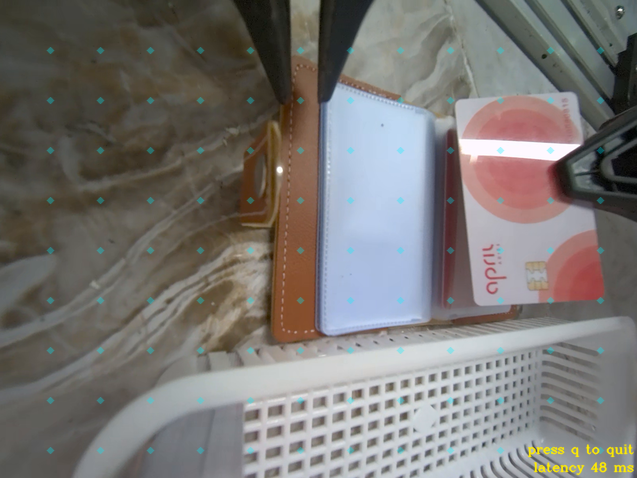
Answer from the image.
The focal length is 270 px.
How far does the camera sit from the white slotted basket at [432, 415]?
0.144 meters
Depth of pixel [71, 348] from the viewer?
0.076 meters
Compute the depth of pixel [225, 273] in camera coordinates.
0.097 meters
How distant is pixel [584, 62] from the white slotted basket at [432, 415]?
0.281 meters
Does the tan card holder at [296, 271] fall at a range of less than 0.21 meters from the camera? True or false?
true
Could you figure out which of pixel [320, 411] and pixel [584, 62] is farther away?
pixel [584, 62]
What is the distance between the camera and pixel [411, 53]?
0.140 meters
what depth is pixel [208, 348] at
0.094 meters
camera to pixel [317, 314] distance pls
0.106 meters
